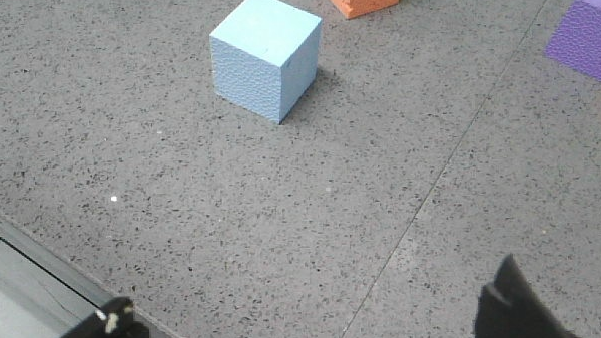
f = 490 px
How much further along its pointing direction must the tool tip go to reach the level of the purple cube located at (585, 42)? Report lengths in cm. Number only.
35
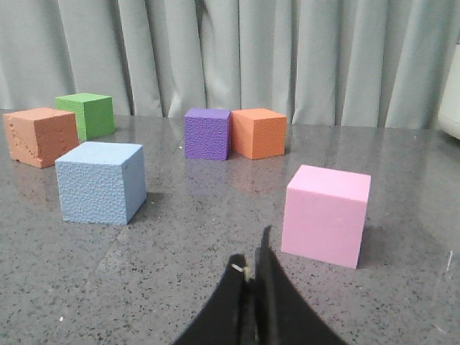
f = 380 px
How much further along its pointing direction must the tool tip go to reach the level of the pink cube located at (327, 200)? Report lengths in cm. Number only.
17
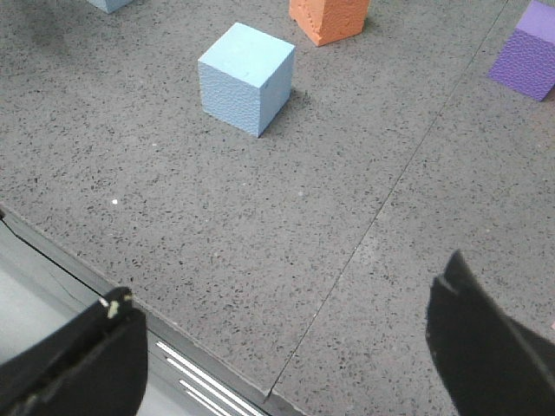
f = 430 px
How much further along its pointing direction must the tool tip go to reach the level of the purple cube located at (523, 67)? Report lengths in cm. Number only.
35
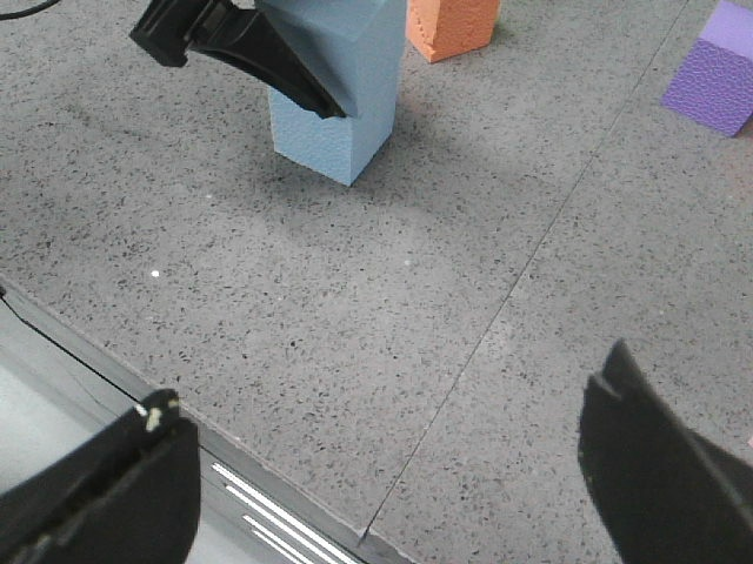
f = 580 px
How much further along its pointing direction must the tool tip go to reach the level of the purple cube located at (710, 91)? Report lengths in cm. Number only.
35
